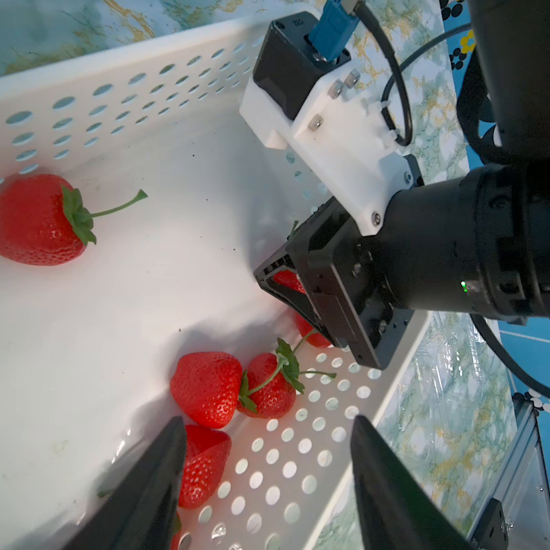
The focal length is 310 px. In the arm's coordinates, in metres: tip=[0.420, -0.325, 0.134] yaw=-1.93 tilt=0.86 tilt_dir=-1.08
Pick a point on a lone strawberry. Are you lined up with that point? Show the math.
Lone strawberry: pixel (32, 222)
Spot straight below the gripper: (146, 372)
Gap right in the image ≈ -0.061 m
Gap up in the image ≈ 0.071 m
Image right, in the arm's axes = (cos(yaw), sin(yaw)) = (cos(-1.93), sin(-1.93)) = (-0.352, -0.936)
Image up, in the arm's axes = (-sin(yaw), cos(yaw)) = (0.936, -0.352)
Move = gap right · image right + gap up · image up = -0.061 · (-0.352, -0.936) + 0.071 · (0.936, -0.352) = (0.088, 0.032) m
New position = tip + move = (0.420, -0.325) + (0.088, 0.032) = (0.508, -0.293) m
Distance to move = √(0.088² + 0.032²) = 0.094 m
Lined up (within 0.02 m)? 0.094 ≥ 0.02, so no
